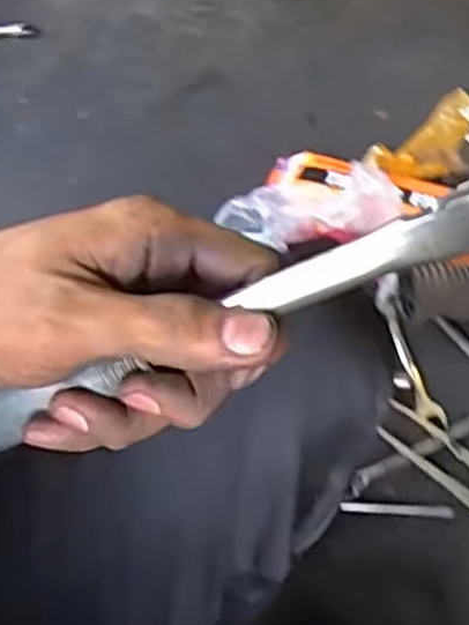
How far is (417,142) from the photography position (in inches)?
47.46

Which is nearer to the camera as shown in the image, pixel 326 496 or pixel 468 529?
pixel 326 496

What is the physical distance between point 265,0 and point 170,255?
50.82 inches

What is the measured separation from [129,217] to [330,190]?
831 mm

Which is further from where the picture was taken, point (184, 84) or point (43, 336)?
point (184, 84)

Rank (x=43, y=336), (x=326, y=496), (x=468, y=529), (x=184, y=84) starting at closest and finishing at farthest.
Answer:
1. (x=43, y=336)
2. (x=326, y=496)
3. (x=468, y=529)
4. (x=184, y=84)

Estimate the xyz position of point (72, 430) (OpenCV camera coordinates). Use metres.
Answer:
(-0.056, 0.040, 0.295)

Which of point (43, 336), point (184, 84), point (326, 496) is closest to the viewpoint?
point (43, 336)

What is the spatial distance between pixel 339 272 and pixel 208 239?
50 mm

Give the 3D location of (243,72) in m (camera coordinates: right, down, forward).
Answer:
(0.014, -0.417, 1.335)

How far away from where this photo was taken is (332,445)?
0.426 metres

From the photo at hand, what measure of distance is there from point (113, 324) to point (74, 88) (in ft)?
4.144

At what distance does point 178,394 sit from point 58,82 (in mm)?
1275

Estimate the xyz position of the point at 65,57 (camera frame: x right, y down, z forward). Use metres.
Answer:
(-0.318, -0.477, 1.452)

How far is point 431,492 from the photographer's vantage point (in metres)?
0.890

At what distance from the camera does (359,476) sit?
904 mm

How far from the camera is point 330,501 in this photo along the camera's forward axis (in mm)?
471

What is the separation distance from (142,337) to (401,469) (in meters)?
0.701

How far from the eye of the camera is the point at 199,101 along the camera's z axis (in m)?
1.367

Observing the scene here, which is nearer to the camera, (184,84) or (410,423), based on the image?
(410,423)

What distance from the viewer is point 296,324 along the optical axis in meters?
0.388

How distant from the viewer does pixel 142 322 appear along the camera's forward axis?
25.5cm

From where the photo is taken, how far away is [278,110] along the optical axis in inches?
54.21
